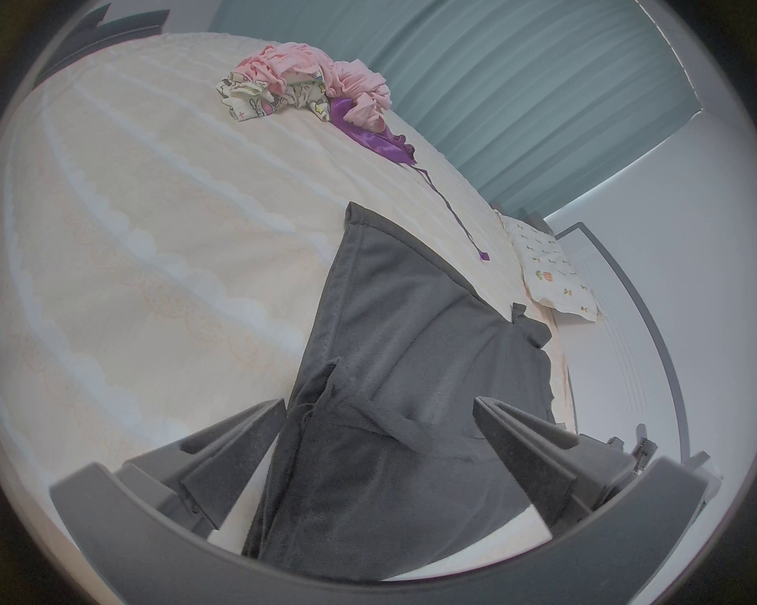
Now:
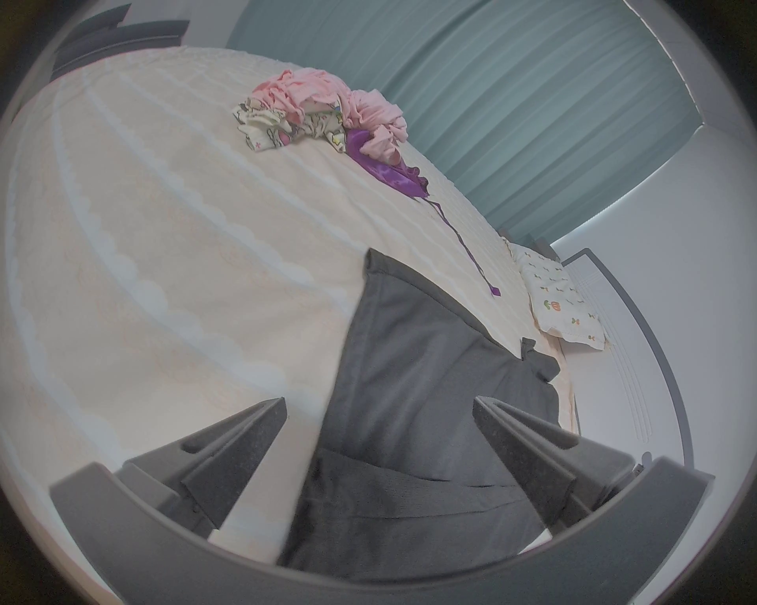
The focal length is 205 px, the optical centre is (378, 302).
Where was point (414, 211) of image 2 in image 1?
[400, 176]
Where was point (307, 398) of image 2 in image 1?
[288, 334]
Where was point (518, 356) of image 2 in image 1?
[508, 319]
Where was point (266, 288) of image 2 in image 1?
[248, 233]
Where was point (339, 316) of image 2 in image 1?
[320, 261]
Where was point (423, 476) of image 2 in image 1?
[409, 420]
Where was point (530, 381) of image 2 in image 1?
[521, 345]
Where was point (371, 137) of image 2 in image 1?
[354, 105]
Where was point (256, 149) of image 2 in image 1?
[240, 118]
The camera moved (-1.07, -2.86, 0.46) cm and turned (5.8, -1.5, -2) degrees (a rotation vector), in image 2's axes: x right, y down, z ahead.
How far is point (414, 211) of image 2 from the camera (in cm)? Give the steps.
In image 1: (400, 176)
Lens distortion: too large to triangulate
Depth: about 36.0 cm
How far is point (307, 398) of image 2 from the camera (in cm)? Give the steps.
In image 1: (288, 334)
Lens distortion: too large to triangulate
Depth: about 11.2 cm
